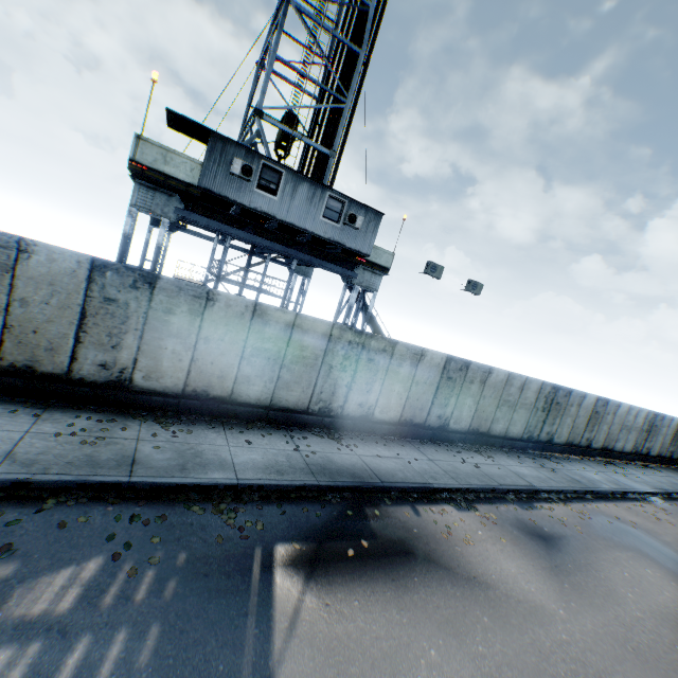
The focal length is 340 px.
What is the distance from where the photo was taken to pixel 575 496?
500 inches

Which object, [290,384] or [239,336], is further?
[290,384]

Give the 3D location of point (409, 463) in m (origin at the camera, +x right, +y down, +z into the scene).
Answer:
(2.15, 3.81, 10.37)

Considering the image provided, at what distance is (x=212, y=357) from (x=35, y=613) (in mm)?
5847

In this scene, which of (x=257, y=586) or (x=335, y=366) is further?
(x=335, y=366)

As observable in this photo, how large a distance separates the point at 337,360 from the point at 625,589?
8.79 metres

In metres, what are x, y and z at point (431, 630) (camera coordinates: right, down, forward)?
(1.40, 4.40, 5.11)

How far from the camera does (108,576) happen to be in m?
4.42

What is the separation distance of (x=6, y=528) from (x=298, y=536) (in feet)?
13.9

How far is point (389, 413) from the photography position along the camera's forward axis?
12047 mm

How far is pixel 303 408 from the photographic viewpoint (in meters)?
10.5

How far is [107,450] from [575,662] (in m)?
8.84

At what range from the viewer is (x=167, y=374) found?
8.66 m

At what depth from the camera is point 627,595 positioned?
752cm

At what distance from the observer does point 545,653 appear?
17.5 ft

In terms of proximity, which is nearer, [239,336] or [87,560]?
[87,560]

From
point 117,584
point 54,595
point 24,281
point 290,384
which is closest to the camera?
point 54,595

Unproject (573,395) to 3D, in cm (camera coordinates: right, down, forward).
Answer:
(1160, 280, 1677)

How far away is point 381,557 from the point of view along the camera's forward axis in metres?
6.32

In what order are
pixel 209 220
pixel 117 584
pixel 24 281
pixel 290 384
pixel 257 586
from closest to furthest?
pixel 117 584 → pixel 257 586 → pixel 24 281 → pixel 290 384 → pixel 209 220

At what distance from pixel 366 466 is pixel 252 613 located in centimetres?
519

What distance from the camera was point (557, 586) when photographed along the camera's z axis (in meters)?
7.09

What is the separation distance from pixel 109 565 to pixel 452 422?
38.6 ft
